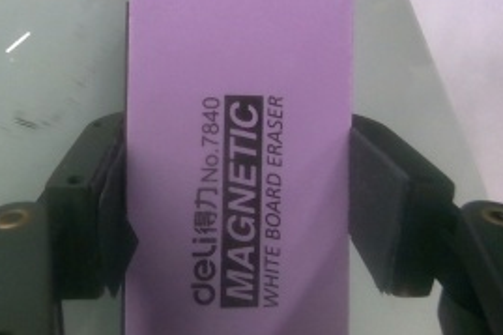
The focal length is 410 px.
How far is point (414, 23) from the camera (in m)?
0.201
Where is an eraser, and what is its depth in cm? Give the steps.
Position in the image: (240, 70)
Endpoints: (127, 146), (346, 149)
Span in the image = sqrt((346 - 127)^2 + (149 - 146)^2) = 219 px
Physical span: about 4.4 cm
Depth = focal length * physical span / span in the image = 410 * 4.4 / 219 = 8.2 cm
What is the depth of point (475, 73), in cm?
33.9
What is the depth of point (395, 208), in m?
0.069
